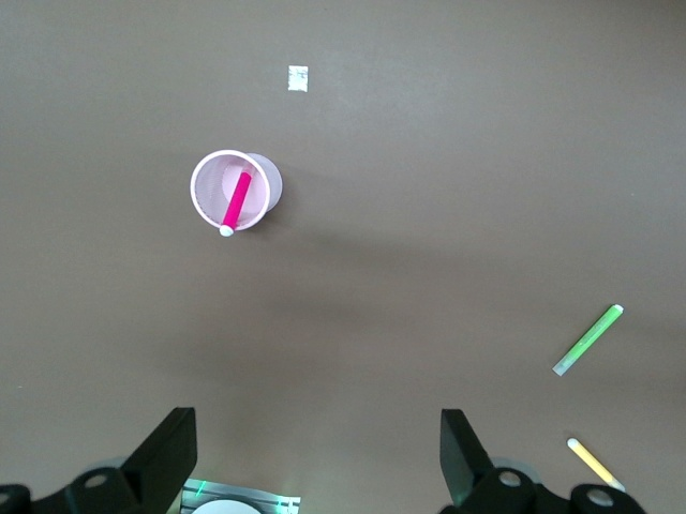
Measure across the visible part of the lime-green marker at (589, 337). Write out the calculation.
Actual span ≈ 13.0 cm
Endpoints: (556, 372), (620, 306)
Apparent span = √((620 − 556)² + (372 − 306)²) = 92 px
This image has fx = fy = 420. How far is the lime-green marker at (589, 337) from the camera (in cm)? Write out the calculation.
Depth = focal length × actual span / apparent span = 420 × 13.0 / 92 = 59.3 cm
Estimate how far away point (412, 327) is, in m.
0.606
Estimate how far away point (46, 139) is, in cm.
55.4
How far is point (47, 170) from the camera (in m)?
0.565
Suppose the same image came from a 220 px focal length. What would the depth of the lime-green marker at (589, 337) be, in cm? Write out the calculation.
Depth = focal length × actual span / apparent span = 220 × 13.0 / 92 = 31.1 cm
